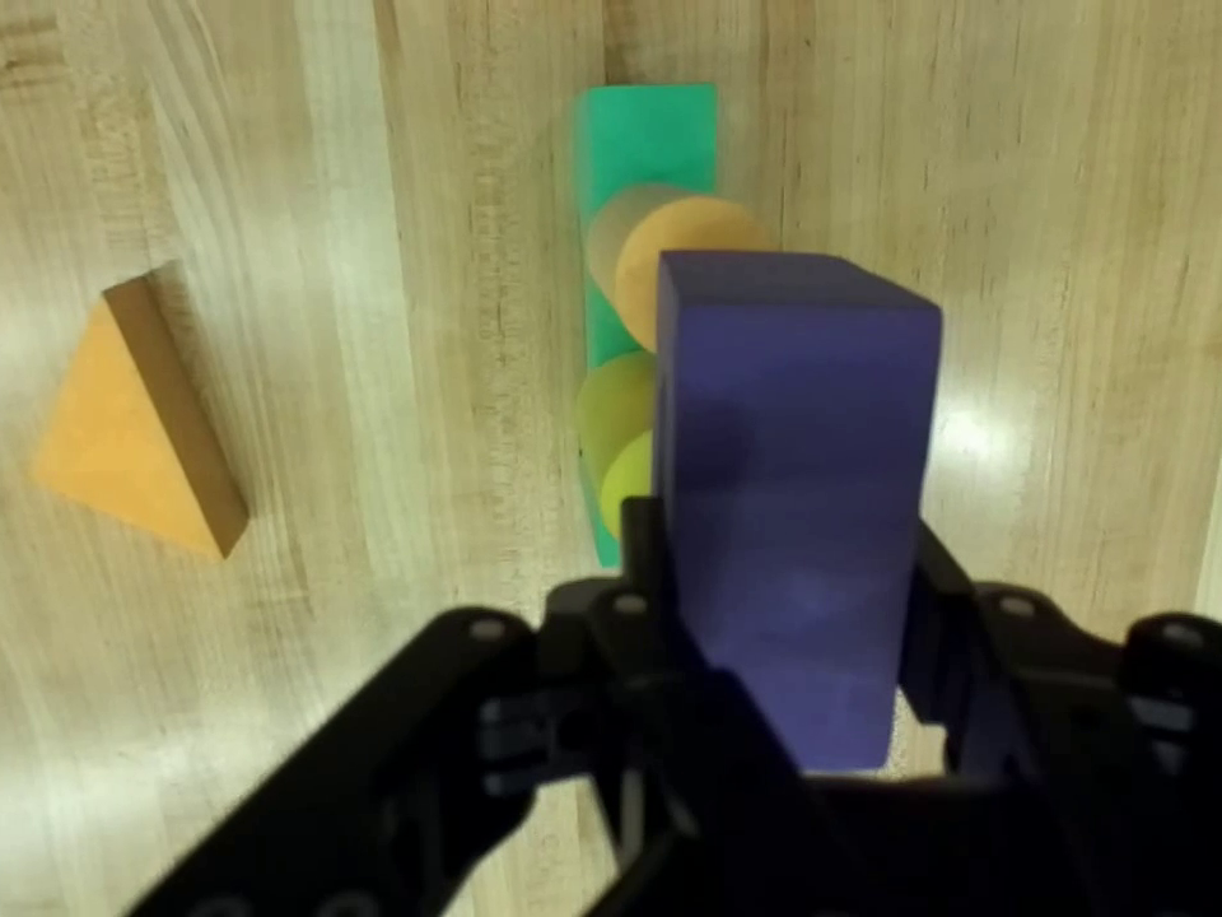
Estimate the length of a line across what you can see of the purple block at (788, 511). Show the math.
Actual span ≈ 3.9 cm
Endpoints: (663, 507), (919, 517)
Span in pixels = √((919 - 663)² + (517 - 507)²) = 256 px
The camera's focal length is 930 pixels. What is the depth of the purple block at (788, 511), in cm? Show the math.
Distance = focal length · actual span / span in pixels = 930 · 3.9 / 256 = 14.2 cm
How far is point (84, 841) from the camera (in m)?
0.421
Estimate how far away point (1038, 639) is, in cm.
11.8
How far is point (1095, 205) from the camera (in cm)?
37.4
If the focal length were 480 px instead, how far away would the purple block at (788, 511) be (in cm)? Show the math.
Distance = focal length · actual span / span in pixels = 480 · 3.9 / 256 = 7.3 cm
